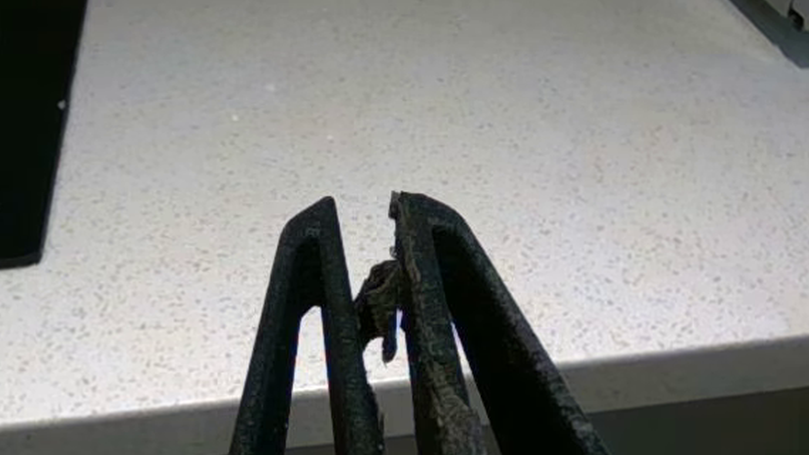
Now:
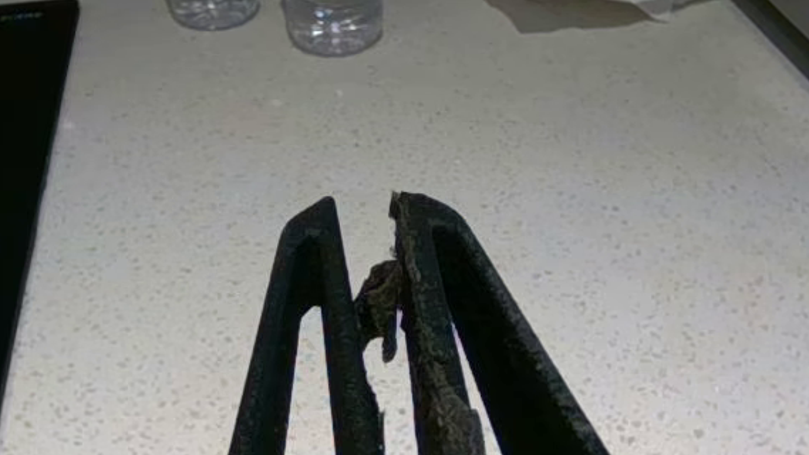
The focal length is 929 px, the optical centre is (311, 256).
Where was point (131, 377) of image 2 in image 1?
[152, 198]
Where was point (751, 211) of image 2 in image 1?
[657, 81]
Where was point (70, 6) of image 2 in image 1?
out of view
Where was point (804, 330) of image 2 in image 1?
[689, 160]
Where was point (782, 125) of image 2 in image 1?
[691, 21]
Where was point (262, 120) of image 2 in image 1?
[256, 22]
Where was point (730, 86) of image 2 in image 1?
out of view
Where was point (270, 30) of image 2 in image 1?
out of view
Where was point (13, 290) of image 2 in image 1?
[54, 141]
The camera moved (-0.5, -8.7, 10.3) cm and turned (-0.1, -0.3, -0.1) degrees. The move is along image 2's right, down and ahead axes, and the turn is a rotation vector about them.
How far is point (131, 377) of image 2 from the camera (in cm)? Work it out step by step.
In image 1: (152, 198)
Lens distortion: small
With the camera's turn undone = (152, 198) rotated by (0.1, 0.3, 0.1) degrees = (157, 196)
Disparity in y = 196 − 377 = -181 px
Pixels from centre = 196 − 256 = -60 px
Depth = (focal length × move down − pixels from centre × move ahead) ÷ disparity = (929 × (-8.7) − (-60) × 10.3) ÷ (-181) = (-8082.3 − (-618)) ÷ (-181) = -7464.3 ÷ (-181) = 41.2 cm
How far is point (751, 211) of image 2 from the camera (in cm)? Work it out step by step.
In image 1: (657, 81)
Lens distortion: small
With the camera's turn undone = (657, 81) rotated by (0.1, 0.3, 0.1) degrees = (663, 80)
Disparity in y = 80 − 211 = -131 px
Pixels from centre = 80 − 256 = -176 px
Depth = (focal length × move down − pixels from centre × move ahead) ÷ disparity = (929 × (-8.7) − (-176) × 10.3) ÷ (-131) = (-8082.3 − (-1812.8)) ÷ (-131) = -6269.5 ÷ (-131) = 47.9 cm
